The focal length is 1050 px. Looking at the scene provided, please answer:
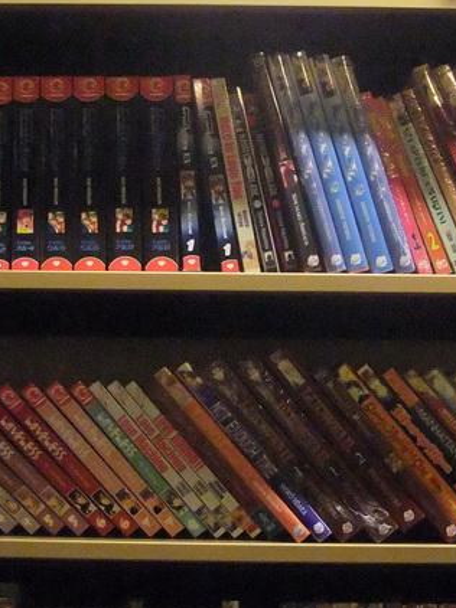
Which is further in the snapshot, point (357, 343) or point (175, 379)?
point (357, 343)

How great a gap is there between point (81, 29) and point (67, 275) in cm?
35

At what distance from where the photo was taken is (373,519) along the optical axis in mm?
1240

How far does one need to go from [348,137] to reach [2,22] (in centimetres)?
45

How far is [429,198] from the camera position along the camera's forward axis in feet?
4.19

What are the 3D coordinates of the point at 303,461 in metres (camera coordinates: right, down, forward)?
(0.09, 0.19, 1.28)

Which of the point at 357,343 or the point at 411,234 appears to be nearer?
the point at 411,234

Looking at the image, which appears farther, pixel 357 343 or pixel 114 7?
pixel 357 343

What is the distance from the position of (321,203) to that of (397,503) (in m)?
0.37

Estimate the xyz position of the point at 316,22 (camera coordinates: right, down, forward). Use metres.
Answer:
(0.11, -0.35, 1.33)

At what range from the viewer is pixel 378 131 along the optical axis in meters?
1.29

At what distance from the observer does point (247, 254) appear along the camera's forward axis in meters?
1.26

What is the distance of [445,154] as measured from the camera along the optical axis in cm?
129

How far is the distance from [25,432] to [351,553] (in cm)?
42

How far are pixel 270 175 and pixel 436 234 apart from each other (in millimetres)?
214

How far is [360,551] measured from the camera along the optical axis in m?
1.19

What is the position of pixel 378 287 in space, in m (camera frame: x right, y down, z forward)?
(0.18, -0.02, 1.21)

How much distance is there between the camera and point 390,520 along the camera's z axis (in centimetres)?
125

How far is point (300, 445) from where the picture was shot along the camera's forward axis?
127 cm

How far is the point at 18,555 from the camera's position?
123cm

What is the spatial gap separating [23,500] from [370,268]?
0.50m
